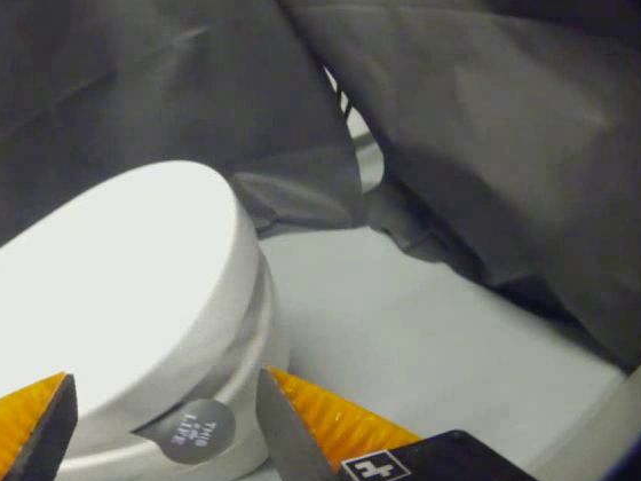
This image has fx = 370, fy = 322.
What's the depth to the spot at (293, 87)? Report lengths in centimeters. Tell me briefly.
80.4 centimetres from the camera.
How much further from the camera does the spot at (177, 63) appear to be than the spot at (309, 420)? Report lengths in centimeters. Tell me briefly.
Close to 58.5 centimetres.
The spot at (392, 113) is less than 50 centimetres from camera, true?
No.
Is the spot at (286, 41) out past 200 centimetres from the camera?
No.
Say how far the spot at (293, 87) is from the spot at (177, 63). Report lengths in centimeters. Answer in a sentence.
The distance is about 27.5 centimetres.
